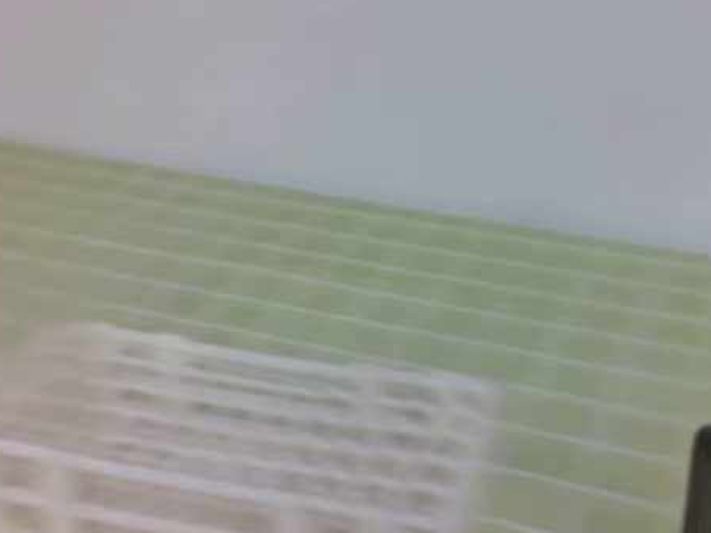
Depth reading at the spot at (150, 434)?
From the viewpoint of this photo, the spot at (150, 434) is 0.442 meters away.

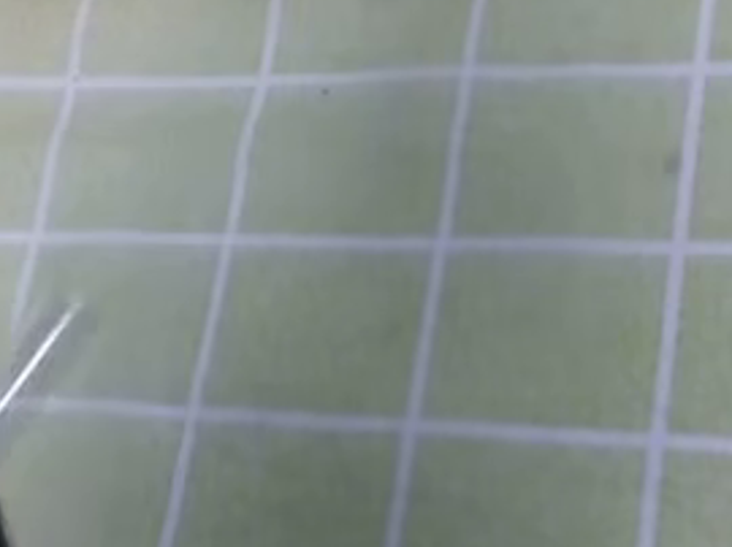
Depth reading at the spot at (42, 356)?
From the viewpoint of this photo, the spot at (42, 356) is 0.348 meters away.

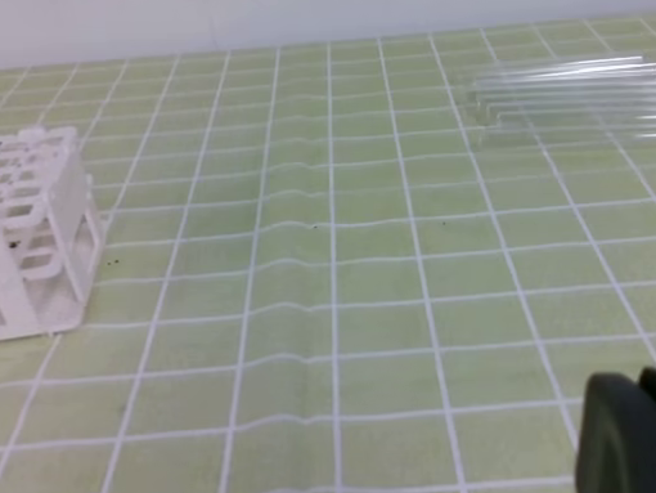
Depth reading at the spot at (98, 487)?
From the viewpoint of this photo, the spot at (98, 487) is 0.309 meters away.

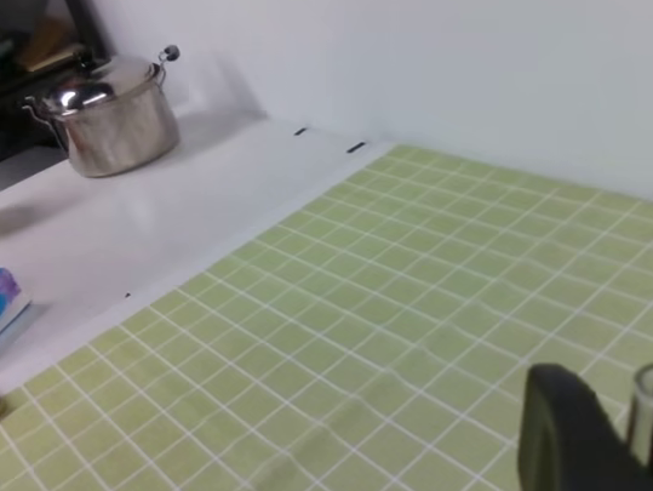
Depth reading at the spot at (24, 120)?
From the viewpoint of this photo, the spot at (24, 120) is 1.694 meters away.

